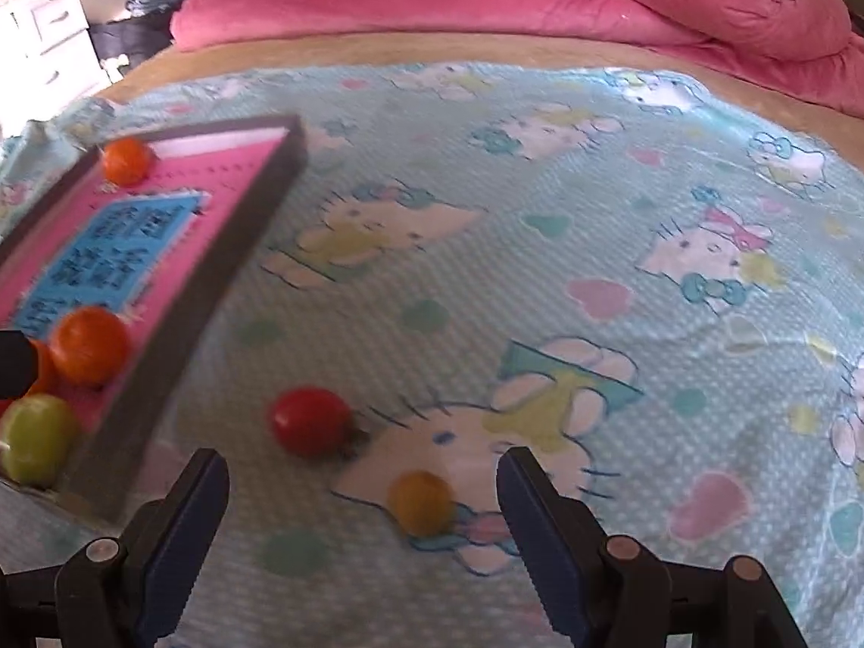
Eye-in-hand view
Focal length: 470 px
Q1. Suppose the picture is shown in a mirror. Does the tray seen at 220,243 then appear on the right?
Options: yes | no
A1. yes

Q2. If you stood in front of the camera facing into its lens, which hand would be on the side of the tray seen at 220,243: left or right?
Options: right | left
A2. right

